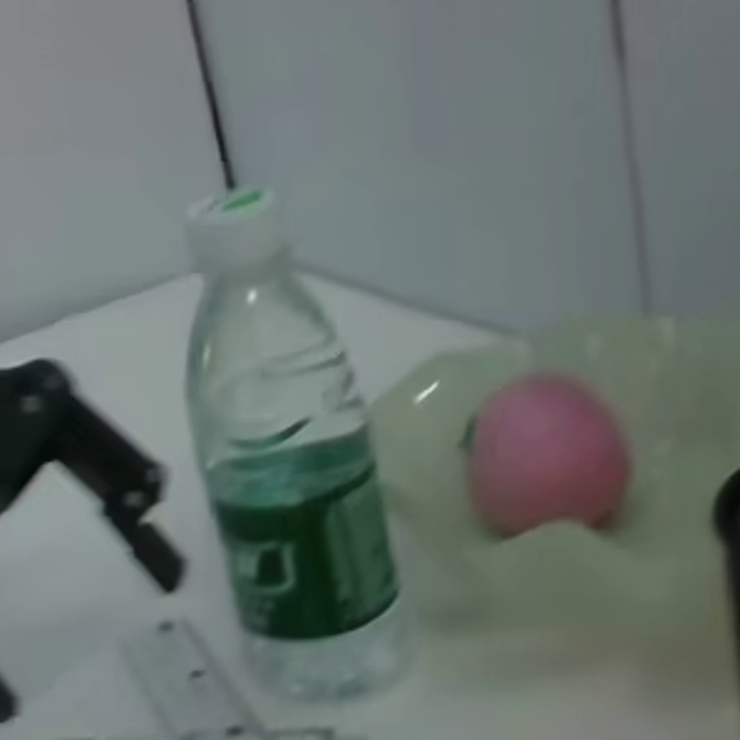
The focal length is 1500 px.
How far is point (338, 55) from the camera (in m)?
0.854
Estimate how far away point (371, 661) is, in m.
0.525
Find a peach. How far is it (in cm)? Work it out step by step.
Position in the image: (550, 453)
Opposite edges: (467, 459), (628, 444)
Span in pixels = √((628 − 467)² + (459 − 444)²) = 162 px
Physical span ≈ 6.2 cm
Depth = focal length × physical span / span in pixels = 1500 × 6.2 / 162 = 57.4 cm
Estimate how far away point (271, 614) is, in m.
0.515
